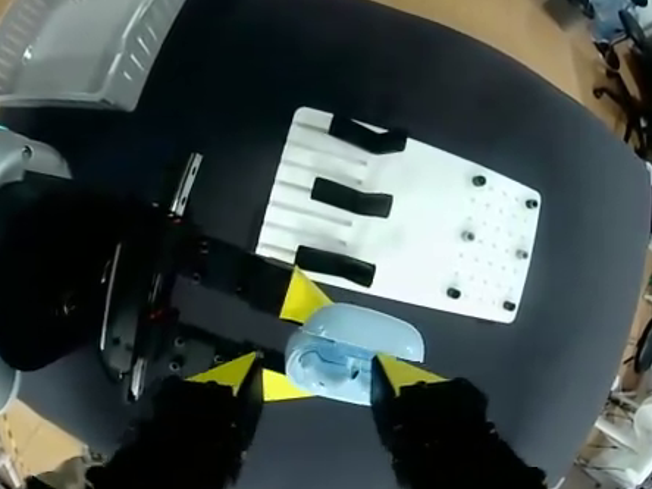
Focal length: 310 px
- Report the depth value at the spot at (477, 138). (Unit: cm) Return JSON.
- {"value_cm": 30.3}
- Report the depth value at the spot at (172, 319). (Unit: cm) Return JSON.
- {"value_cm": 13.3}
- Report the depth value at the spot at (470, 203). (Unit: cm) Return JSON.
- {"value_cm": 29.9}
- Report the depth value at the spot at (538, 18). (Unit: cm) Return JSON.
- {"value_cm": 106.4}
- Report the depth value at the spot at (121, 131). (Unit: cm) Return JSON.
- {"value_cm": 27.0}
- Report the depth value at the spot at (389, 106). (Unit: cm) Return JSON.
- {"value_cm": 29.3}
